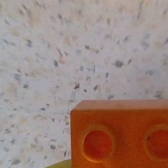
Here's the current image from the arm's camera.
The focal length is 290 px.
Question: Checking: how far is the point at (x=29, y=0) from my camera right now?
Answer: about 14.7 centimetres

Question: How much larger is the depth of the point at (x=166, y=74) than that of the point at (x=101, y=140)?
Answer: about 5.6 centimetres

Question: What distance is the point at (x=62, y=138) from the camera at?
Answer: about 14.5 centimetres

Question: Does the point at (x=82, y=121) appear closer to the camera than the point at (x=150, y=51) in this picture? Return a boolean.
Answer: true

